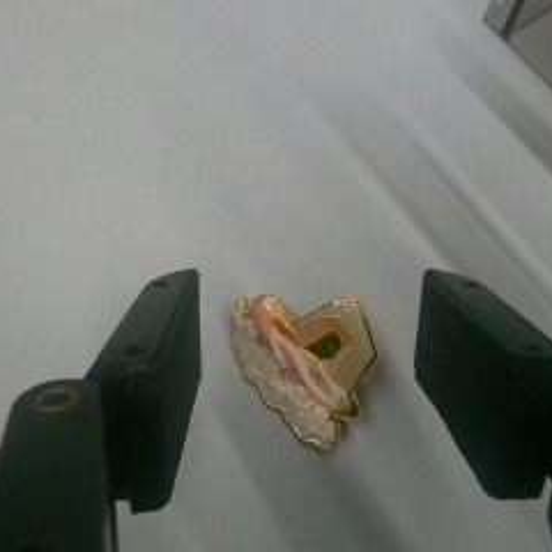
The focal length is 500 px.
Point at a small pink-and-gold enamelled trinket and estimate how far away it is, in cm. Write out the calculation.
Location: (307, 357)
Endpoints: (299, 437), (305, 315)
Apparent size = √((305 - 299)² + (437 - 315)²) = 122 px
Actual size ≈ 2.7 cm
Depth = focal length × actual size / apparent size = 500 × 2.7 / 122 = 11.1 cm
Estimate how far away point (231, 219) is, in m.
0.133
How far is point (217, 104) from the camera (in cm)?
14.5
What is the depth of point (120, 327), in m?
0.080
